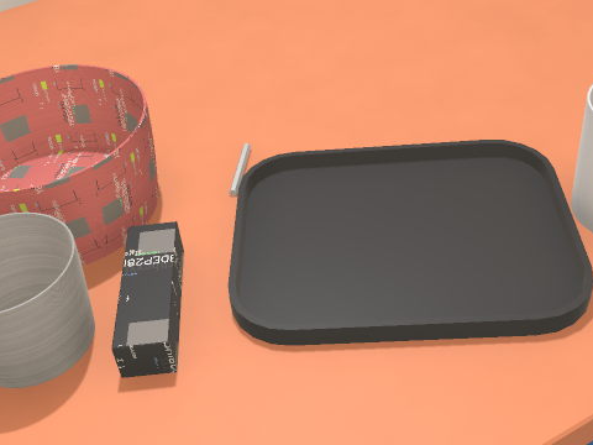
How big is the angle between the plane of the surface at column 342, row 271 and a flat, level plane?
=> About 0°
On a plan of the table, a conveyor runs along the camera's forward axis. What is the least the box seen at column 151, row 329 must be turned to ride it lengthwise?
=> About 0°
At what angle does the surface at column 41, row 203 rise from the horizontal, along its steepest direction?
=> About 87°
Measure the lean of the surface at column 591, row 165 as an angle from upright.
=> About 1°
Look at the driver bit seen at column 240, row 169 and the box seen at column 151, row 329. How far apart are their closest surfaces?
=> About 0.07 metres
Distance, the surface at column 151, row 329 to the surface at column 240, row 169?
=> About 0.21 metres
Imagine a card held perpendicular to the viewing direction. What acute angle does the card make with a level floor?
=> About 50°
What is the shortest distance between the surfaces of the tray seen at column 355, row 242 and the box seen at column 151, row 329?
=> About 0.04 metres
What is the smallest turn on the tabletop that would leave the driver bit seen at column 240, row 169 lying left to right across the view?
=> About 83°
